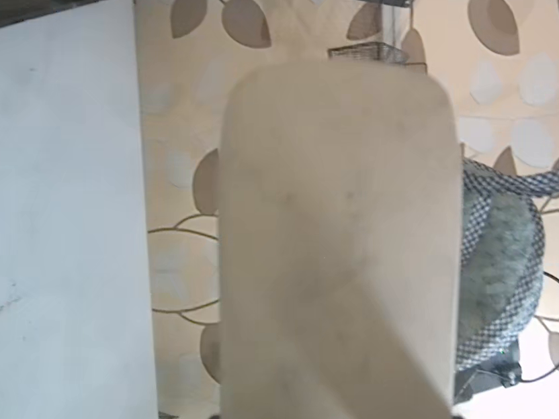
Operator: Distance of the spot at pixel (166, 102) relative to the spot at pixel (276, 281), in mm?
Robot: 789 mm
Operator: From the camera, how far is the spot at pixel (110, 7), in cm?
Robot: 66.0 cm or so.
